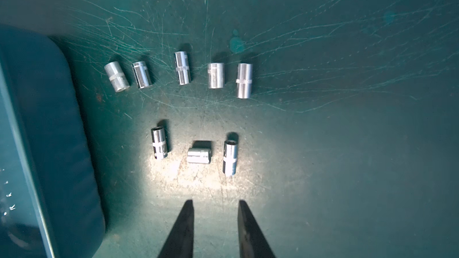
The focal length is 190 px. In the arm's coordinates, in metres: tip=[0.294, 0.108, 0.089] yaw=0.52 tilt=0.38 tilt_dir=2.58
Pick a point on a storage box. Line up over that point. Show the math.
Storage box: at (14, 126)
Going straight down, the gripper lands at: (226, 160)
Gap right in the image ≈ -0.135 m
Gap up in the image ≈ 0.034 m
Image right, in the arm's axes = (cos(yaw), sin(yaw)) = (cos(0.52), sin(0.52)) = (0.868, 0.497)
Image up, in the arm's axes = (-sin(yaw), cos(yaw)) = (-0.497, 0.868)
Move = gap right × image right + gap up × image up = -0.135 × (0.868, 0.497) + 0.034 × (-0.497, 0.868) = (-0.134, -0.038) m
Goal = tip + move = (0.294, 0.108) + (-0.134, -0.038) = (0.160, 0.070) m
Length of the move = √((-0.134)² + (-0.038)²) = 0.139 m
Lined up already (within 0.02 m)? 0.139 ≥ 0.02, so no
